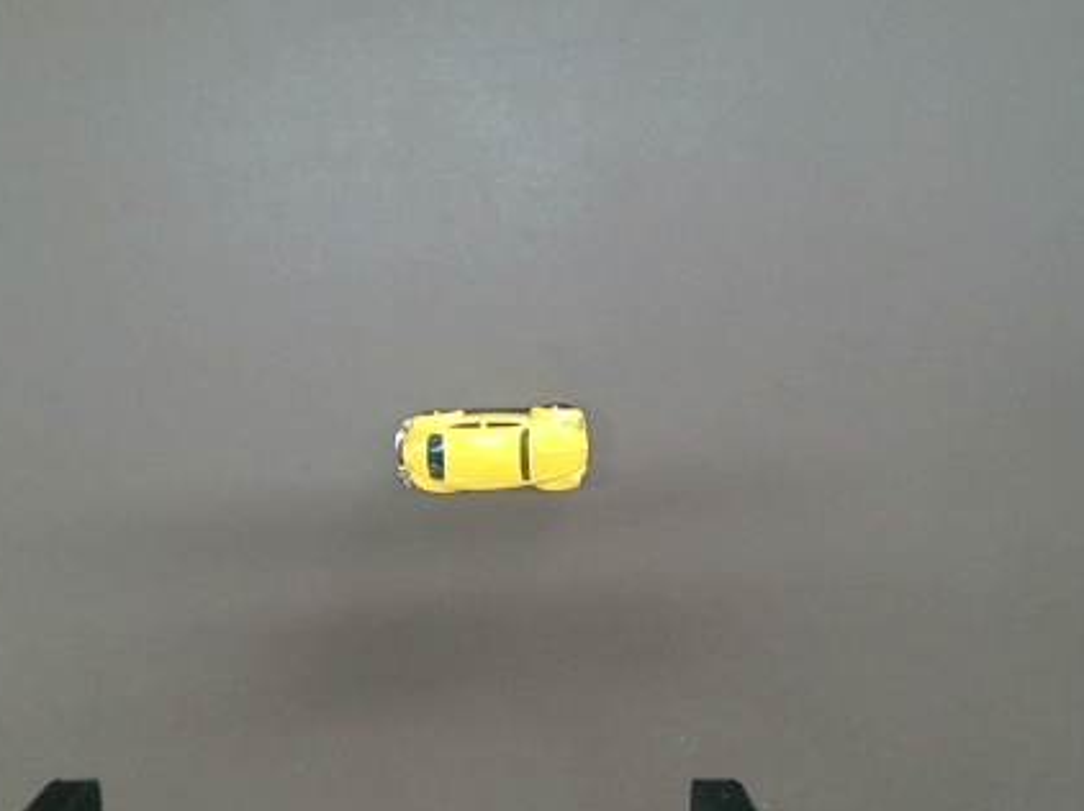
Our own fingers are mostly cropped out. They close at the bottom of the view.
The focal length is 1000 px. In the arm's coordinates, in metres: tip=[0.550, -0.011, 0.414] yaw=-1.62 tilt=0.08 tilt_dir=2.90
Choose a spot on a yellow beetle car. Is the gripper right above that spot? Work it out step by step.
Yellow beetle car: pixel (450, 447)
Going straight down, the gripper lands at: (456, 404)
Gap right in the image ≈ -0.003 m
Gap up in the image ≈ -0.019 m
Image right, in the arm's axes = (cos(yaw), sin(yaw)) = (cos(-1.62), sin(-1.62)) = (-0.049, -0.999)
Image up, in the arm's axes = (-sin(yaw), cos(yaw)) = (0.999, -0.049)
Move = gap right * image right + gap up * image up = -0.003 * (-0.049, -0.999) + (-0.019) * (0.999, -0.049) = (-0.019, 0.004) m
Goal = tip + move = (0.550, -0.011) + (-0.019, 0.004) = (0.531, -0.007) m
Distance to move = sqrt((-0.019)^2 + 0.004^2) = 0.019 m
Lined up (within 0.02 m)? 0.019 < 0.02, so yes
